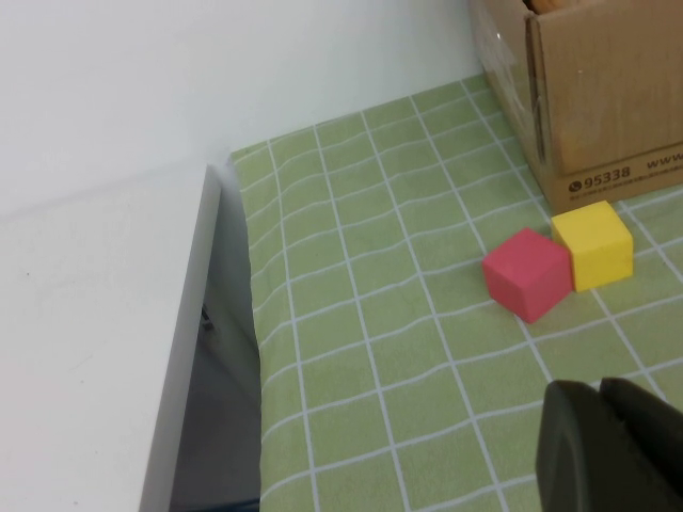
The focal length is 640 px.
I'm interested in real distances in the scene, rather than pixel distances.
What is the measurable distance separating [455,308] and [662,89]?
0.193 metres

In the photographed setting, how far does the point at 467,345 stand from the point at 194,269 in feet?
0.946

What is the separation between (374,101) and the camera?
2.276 ft

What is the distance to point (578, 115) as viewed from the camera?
0.420 metres

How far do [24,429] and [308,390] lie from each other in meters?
0.232

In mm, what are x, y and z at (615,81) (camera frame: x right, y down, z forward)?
(173, -114, 405)

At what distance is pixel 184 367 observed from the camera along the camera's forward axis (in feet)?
1.740

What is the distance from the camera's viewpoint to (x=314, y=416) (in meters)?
0.429

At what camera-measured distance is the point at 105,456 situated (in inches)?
17.98

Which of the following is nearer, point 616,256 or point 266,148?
point 616,256

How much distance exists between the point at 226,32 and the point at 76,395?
0.366 meters

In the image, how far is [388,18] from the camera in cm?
63.6

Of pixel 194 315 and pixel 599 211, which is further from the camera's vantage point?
pixel 194 315

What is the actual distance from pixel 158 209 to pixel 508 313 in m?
0.399

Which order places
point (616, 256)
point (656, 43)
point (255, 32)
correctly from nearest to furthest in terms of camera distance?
point (656, 43) → point (616, 256) → point (255, 32)

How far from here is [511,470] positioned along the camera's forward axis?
360 mm

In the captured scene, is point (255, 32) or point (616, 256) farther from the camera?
point (255, 32)

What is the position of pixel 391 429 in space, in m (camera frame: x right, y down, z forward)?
(0.033, 0.103, 0.403)

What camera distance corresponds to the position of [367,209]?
57.2cm

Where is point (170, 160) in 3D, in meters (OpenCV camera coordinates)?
(-0.188, -0.117, 0.726)

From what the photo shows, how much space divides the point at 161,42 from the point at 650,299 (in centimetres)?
49.5

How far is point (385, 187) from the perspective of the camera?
1.926ft

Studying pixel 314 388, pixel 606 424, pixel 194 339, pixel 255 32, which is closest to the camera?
pixel 606 424
